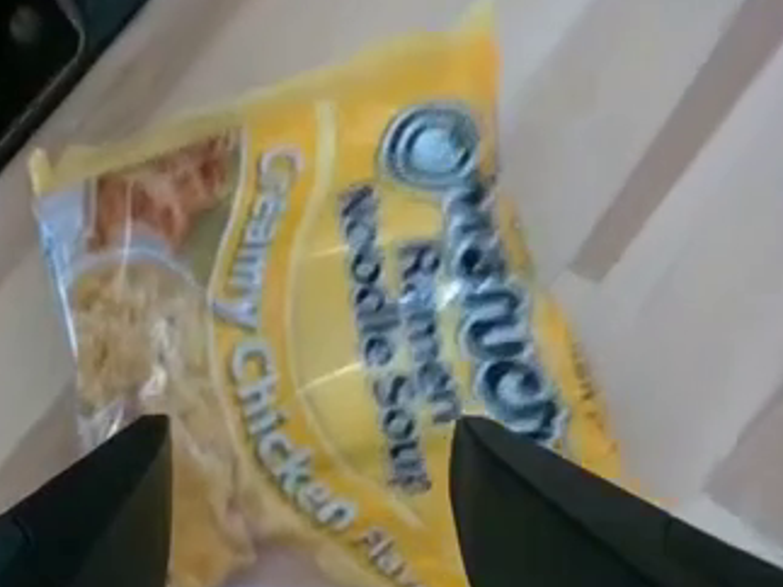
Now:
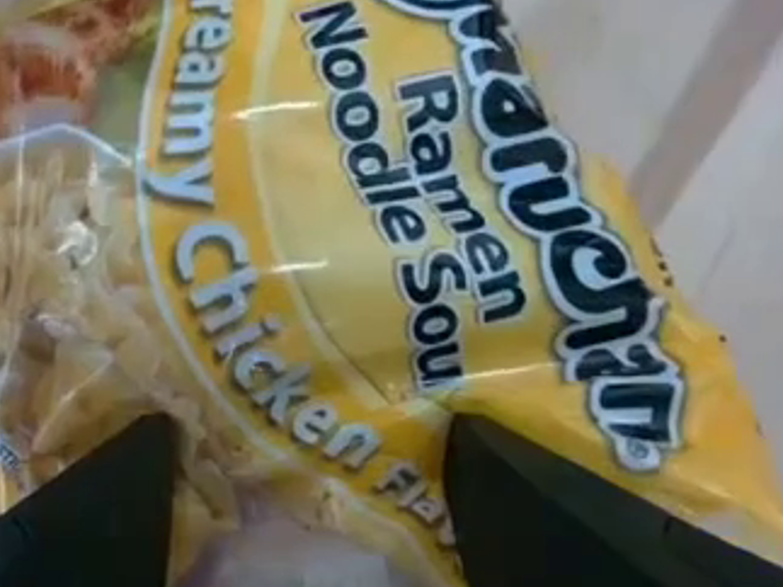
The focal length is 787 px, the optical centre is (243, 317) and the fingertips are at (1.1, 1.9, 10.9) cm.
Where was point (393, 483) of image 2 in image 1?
[366, 539]
